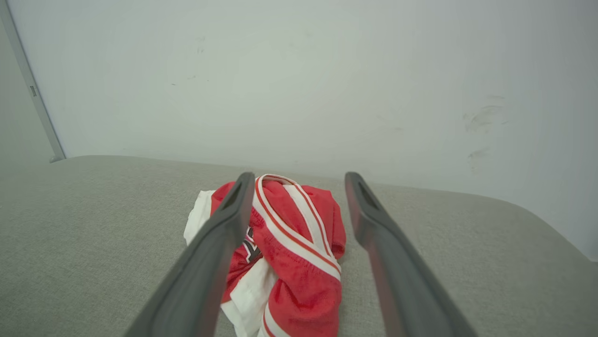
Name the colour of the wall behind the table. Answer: White.
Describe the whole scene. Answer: A crumpled piece of clothing lies on a flat grey surface in front of a plain wall with a few faint marks. Two blurry dark gripper fingers reach in from the bottom of the view, on either side of the cloth.
What's the distance from my viewpoint to the garment at (289, 243) (cm)? Answer: Approximately 20.4 centimeters.
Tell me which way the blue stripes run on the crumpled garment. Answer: The stripes are white, not blue.
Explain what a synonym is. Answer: A synonym is a word that means the same or nearly the same as another word.
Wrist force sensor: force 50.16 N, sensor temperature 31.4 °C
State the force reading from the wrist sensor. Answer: 50.16 N
Next: the surface at (104, 112) or the surface at (442, 219), which is closer to the camera? Answer: The surface at (442, 219).
In three-dimensional space, how far apart are the surface at (442, 219) and the garment at (289, 243) (cm)? Answer: Approximately 27.5 centimeters.
